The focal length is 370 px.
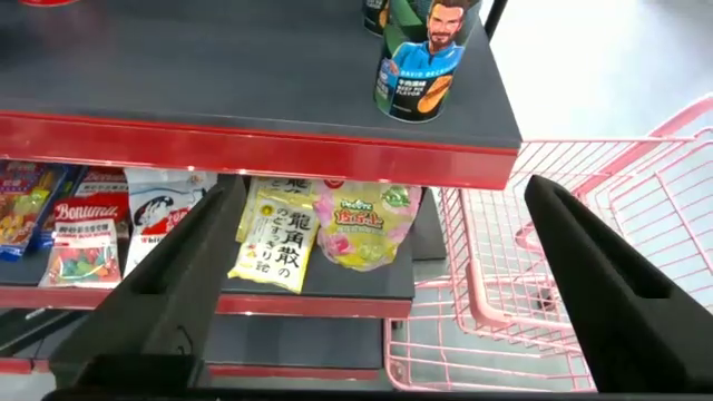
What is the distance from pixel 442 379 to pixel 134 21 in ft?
3.462

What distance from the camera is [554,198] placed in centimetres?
10.8

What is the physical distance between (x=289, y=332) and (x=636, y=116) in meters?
2.235

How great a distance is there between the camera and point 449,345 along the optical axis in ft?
3.558

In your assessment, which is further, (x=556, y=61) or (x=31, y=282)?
(x=556, y=61)

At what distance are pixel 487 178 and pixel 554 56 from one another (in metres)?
2.381

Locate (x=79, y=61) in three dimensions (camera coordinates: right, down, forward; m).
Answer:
(-0.243, -0.124, 0.323)

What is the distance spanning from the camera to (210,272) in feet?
0.311

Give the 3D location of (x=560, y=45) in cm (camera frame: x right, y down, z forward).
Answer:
(132.0, -99.3, 229.9)

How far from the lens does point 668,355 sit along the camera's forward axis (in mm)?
65

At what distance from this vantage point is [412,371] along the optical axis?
1.021 metres

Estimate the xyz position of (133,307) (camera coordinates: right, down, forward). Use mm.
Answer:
(-44, 21, 73)

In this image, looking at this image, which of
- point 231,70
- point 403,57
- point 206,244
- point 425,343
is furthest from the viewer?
point 425,343

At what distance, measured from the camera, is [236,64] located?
34.1cm

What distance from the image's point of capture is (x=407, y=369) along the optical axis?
99.0cm

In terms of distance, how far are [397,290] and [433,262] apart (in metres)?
0.643

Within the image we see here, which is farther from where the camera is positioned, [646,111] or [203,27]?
[646,111]

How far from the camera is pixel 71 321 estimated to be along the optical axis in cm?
96.6

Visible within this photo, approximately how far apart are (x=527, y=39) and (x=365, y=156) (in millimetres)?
2449

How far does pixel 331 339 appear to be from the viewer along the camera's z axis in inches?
39.87

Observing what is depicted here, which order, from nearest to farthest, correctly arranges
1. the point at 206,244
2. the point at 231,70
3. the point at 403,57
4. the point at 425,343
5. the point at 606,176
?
the point at 206,244 → the point at 403,57 → the point at 231,70 → the point at 606,176 → the point at 425,343

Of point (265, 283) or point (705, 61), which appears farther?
point (705, 61)
